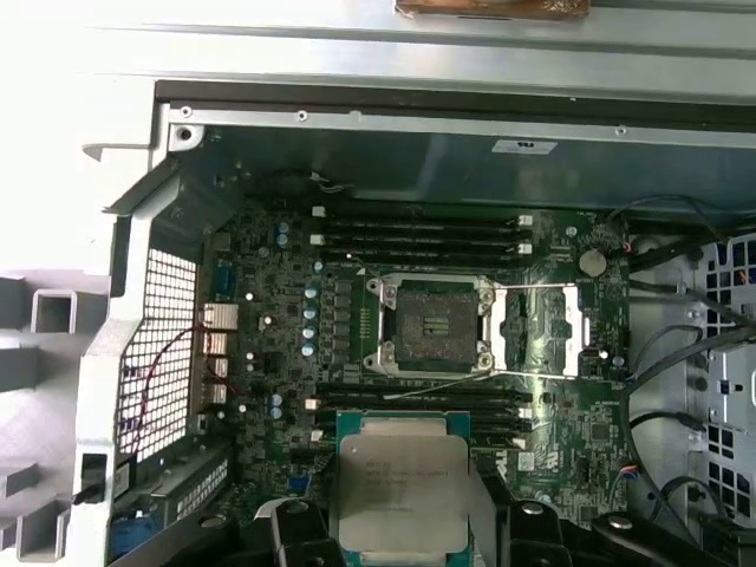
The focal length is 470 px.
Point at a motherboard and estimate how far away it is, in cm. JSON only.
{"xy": [484, 312], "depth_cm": 33.7}
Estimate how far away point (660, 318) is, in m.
0.354
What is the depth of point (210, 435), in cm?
31.7
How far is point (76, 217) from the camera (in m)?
0.365
